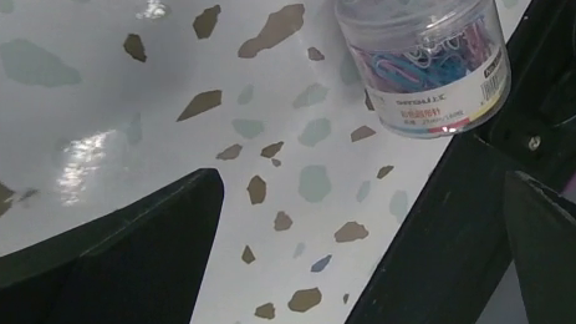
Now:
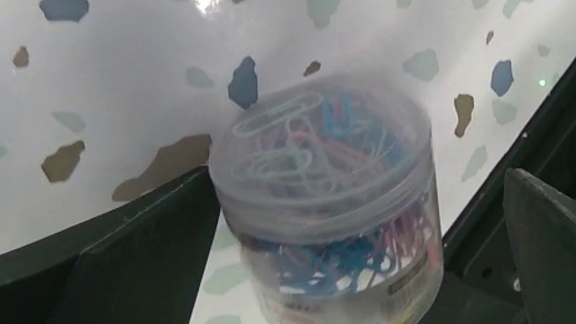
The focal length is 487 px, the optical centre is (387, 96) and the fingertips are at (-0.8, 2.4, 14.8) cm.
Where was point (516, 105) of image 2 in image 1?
out of view
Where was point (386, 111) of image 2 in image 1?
out of view
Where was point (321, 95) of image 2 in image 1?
out of view
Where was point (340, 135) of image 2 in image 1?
out of view
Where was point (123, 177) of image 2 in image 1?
[245, 38]
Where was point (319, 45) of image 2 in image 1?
out of view
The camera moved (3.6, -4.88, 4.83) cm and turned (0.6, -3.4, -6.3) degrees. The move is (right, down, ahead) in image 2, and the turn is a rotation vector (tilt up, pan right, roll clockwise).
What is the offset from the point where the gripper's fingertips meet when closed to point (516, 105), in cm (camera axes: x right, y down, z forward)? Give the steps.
In image 1: out of view, so can't triangulate
Depth ≈ 21.0 cm
Right of the camera = (x − centre x) × depth / focal length = (516 − 387) × 21.0 / 487 = 5.6 cm
Down from the camera = (y − centre y) × depth / focal length = (105 − 96) × 21.0 / 487 = 0.4 cm
Offset = (right, down, depth) − fingertips = (5.6, 0.4, 21.0) − (-0.8, 2.4, 14.8) = (6.4, -2.0, 6.2) cm
Is that point where the fingertips would close? no
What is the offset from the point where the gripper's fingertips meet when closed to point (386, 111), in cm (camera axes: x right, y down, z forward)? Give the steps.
In image 1: out of view, so can't triangulate
Depth ≈ 14.5 cm
Right of the camera = (x − centre x) × depth / focal length = (386 − 387) × 14.5 / 487 = 0.0 cm
Down from the camera = (y − centre y) × depth / focal length = (111 − 96) × 14.5 / 487 = 0.4 cm
Offset = (right, down, depth) − fingertips = (0.0, 0.4, 14.5) − (-0.8, 2.4, 14.8) = (0.8, -2.0, -0.3) cm
Is that point where the fingertips would close? maybe
